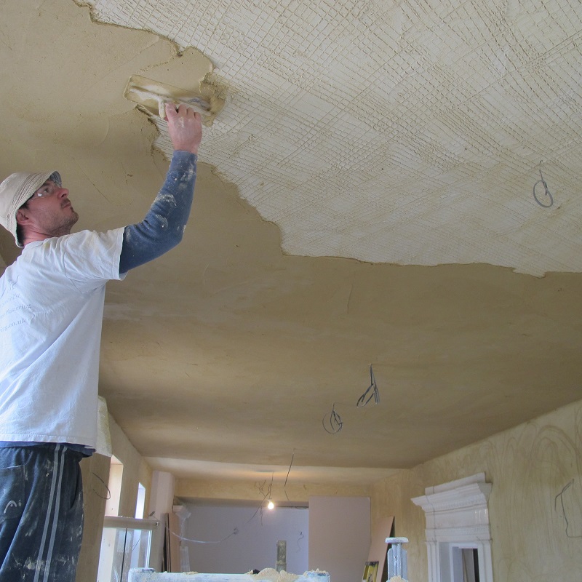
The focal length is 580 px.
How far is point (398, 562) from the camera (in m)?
3.795
